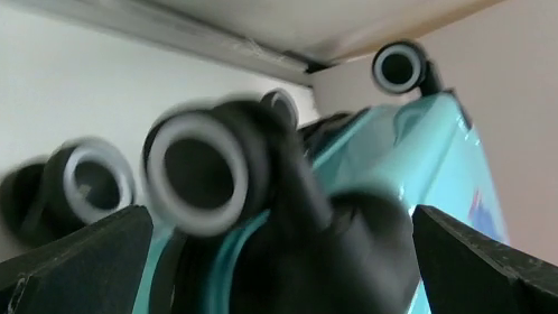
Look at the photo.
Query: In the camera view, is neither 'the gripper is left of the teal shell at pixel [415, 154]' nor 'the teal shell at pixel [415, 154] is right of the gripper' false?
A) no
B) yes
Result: B
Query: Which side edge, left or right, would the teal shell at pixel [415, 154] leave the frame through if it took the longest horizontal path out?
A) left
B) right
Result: A
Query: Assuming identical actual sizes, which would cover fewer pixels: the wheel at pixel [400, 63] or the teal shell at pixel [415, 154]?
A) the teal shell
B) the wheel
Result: B
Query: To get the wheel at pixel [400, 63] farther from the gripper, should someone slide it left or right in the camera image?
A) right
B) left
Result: A
